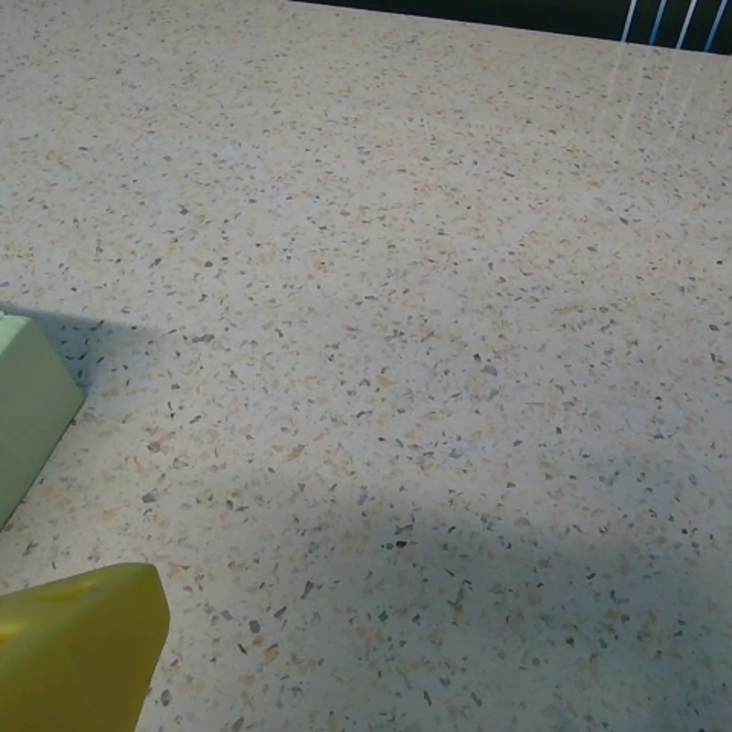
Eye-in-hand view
Prompt: sideways move needed to align with the box at column 3, row 427? Roughly is fine.
Response: 12 cm left.

Prompt: Along the approach axis only, how far from the fingertips to the box at column 3, row 427? Roughly is fine.
Response: 7 cm.

